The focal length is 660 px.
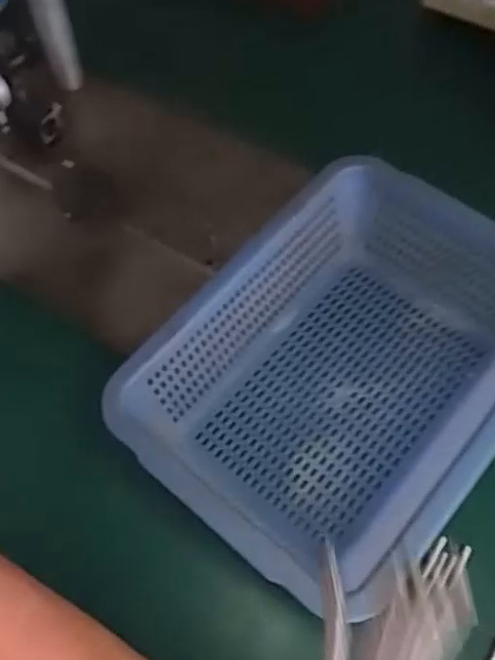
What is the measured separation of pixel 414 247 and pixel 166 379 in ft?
0.780

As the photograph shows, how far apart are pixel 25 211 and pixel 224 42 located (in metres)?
0.332

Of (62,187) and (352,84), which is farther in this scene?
(352,84)

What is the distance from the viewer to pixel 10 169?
0.624 meters

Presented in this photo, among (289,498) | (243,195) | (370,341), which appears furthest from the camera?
(243,195)

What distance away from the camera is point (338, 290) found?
0.586 metres

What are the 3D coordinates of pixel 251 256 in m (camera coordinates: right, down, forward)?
(0.003, -0.055, 0.489)

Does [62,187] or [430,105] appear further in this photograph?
[430,105]

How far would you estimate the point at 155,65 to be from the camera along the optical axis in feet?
2.662

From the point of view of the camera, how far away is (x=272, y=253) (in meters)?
0.514

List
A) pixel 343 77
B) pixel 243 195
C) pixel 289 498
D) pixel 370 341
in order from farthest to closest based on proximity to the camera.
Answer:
pixel 343 77 > pixel 243 195 > pixel 370 341 > pixel 289 498

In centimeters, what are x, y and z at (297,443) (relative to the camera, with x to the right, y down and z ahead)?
(4.1, 9.0, 52.9)

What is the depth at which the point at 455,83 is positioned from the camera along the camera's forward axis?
0.790m

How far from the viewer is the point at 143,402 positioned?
48.3 cm

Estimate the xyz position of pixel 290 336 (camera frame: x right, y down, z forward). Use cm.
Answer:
(3.7, 0.5, 56.7)

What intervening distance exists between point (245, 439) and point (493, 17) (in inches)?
19.00

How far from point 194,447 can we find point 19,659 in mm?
240

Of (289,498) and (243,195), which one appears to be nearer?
(289,498)

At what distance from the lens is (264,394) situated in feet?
1.791

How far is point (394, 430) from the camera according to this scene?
1.739ft

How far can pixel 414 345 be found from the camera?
0.563 m

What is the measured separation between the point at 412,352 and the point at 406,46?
0.404 m

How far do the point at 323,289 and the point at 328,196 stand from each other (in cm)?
8.7
